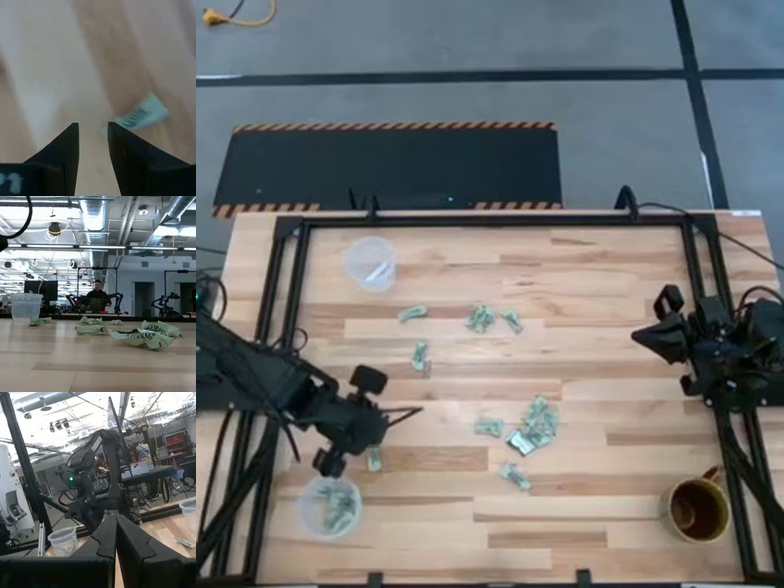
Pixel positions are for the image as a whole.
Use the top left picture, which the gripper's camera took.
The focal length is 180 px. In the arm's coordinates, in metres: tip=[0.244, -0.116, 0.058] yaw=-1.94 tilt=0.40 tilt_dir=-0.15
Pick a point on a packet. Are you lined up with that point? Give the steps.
Packet: pixel (141, 115)
Going straight down, the gripper lands at: (96, 121)
Offset right in the image ≈ 0.045 m
Offset up in the image ≈ 0.007 m
Image right, in the arm's axes = (cos(yaw), sin(yaw)) = (cos(-1.94), sin(-1.94)) = (-0.361, -0.933)
Image up, in the arm's axes = (-sin(yaw), cos(yaw)) = (0.933, -0.361)
Move = offset right × image right + offset up × image up = 0.045 × (-0.361, -0.933) + 0.007 × (0.933, -0.361) = (-0.010, -0.045) m
Target = tip + move = (0.244, -0.116) + (-0.010, -0.045) = (0.234, -0.161) m
Distance to move = √((-0.010)² + (-0.045)²) = 0.046 m
Lined up (within 0.02 m)? 0.046 ≥ 0.02, so no
